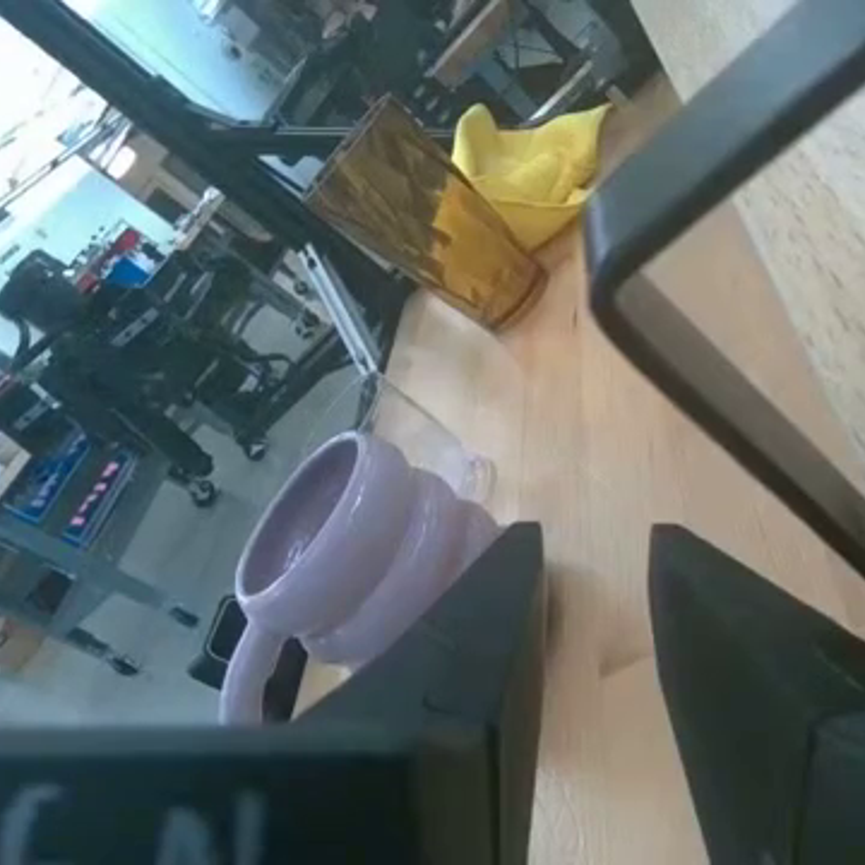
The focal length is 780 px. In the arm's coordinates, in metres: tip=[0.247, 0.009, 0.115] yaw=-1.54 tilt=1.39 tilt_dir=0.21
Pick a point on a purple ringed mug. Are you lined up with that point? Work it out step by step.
Purple ringed mug: pixel (347, 541)
Going straight down, the gripper lands: right of the image
Error right in the image ≈ -0.136 m
Error up in the image ≈ 0.128 m
Image right, in the arm's axes = (cos(yaw), sin(yaw)) = (cos(-1.54), sin(-1.54)) = (0.031, -1.000)
Image up, in the arm's axes = (-sin(yaw), cos(yaw)) = (1.000, 0.031)
Move = error right × image right + error up × image up = -0.136 × (0.031, -1.000) + 0.128 × (1.000, 0.031) = (0.124, 0.140) m
New position = tip + move = (0.247, 0.009) + (0.124, 0.140) = (0.371, 0.149) m
Distance to move = √(0.124² + 0.140²) = 0.187 m
Lined up (within 0.02 m)? 0.187 ≥ 0.02, so no
